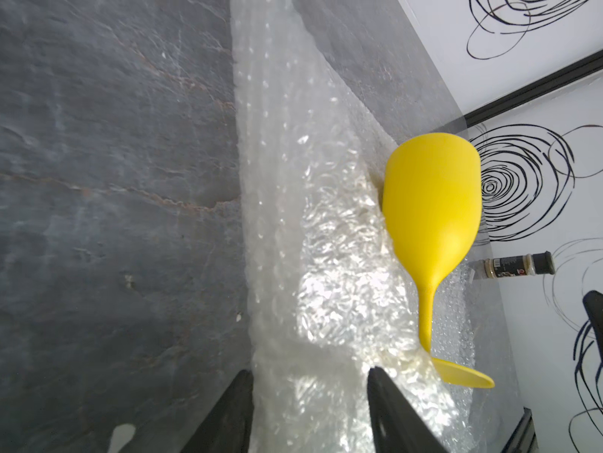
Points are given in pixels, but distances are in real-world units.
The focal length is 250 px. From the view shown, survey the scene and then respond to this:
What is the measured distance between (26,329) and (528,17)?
0.83 metres

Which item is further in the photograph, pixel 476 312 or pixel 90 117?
pixel 476 312

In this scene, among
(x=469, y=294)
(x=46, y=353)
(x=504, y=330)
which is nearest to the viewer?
(x=46, y=353)

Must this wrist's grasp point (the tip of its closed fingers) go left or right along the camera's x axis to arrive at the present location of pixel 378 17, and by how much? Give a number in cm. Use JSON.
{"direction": "right", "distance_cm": 10.0}

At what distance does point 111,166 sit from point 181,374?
0.266 ft

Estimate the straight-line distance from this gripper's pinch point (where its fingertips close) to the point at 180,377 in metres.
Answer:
0.05

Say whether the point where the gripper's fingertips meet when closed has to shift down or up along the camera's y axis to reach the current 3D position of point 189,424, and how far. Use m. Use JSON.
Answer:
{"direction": "down", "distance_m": 0.022}

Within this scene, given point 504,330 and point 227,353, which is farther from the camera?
point 504,330

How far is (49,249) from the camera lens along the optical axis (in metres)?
0.08

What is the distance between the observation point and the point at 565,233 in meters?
0.58

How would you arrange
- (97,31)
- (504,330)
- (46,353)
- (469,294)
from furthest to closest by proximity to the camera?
1. (504,330)
2. (469,294)
3. (97,31)
4. (46,353)

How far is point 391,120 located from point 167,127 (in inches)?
10.29

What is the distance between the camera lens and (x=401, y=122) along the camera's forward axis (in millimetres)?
326

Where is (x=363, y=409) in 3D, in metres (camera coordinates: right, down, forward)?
(0.034, 0.094, 0.136)

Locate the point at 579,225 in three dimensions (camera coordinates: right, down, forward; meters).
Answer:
(0.650, -0.002, 0.569)

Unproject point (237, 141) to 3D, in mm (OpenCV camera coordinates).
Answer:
(-35, -44, 141)

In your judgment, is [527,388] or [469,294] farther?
[527,388]

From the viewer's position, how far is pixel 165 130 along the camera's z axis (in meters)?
0.12

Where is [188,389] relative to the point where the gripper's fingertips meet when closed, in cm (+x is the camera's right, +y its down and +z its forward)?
(-4.9, 1.0, 0.9)

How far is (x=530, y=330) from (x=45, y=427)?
835 mm

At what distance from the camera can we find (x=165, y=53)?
0.398 feet

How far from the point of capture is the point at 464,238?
183 mm

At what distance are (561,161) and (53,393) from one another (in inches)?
36.48

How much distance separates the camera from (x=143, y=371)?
94 mm

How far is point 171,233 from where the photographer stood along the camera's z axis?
10.9 cm

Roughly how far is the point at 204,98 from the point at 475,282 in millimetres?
516

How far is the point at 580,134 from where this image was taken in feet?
1.96
